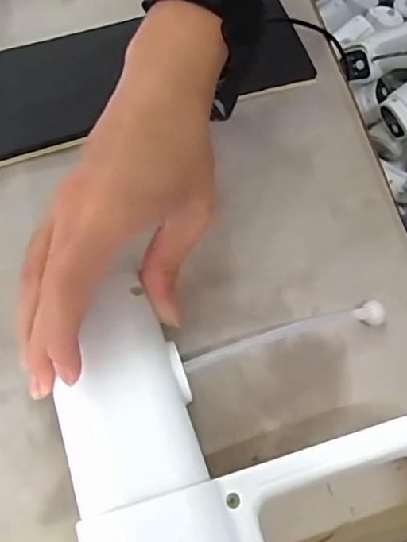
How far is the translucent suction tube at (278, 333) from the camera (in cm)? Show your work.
Edge pixels: (183, 360), (385, 310)
Actual span ≈ 11.7 cm
Span in the image = √((385 - 183)² + (360 - 310)²) = 208 px
Focal length ≈ 570 px
Depth = focal length · actual span / span in the image = 570 · 11.7 / 208 = 32.1 cm
